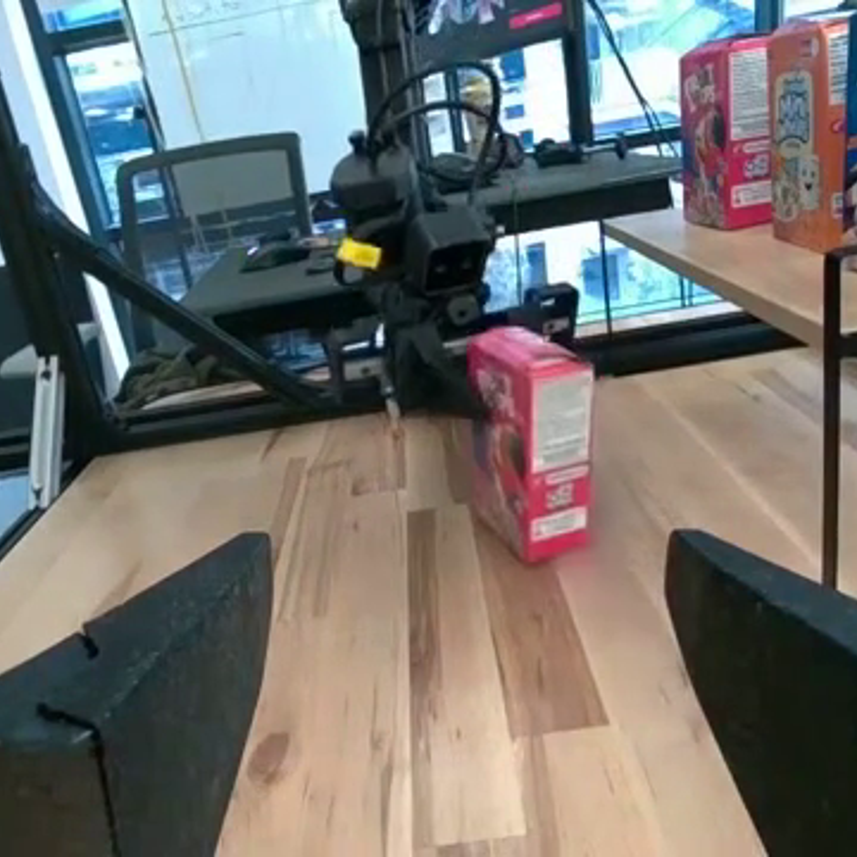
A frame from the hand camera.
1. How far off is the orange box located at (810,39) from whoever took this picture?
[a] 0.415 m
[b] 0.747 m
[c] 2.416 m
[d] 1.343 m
a
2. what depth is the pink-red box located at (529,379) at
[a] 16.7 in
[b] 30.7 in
a
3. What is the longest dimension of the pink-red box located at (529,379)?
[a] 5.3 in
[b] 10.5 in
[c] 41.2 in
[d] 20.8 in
a
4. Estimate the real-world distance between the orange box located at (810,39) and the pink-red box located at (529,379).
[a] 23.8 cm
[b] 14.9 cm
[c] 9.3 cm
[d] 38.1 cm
a
